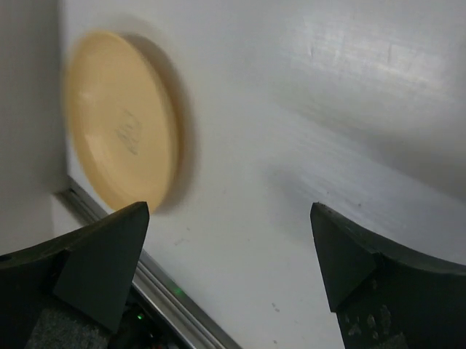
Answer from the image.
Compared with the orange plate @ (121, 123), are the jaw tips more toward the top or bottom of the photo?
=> Bottom.
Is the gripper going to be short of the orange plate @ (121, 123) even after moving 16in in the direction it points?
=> no
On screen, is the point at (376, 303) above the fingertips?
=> No.
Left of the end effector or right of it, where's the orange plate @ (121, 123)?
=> Left.
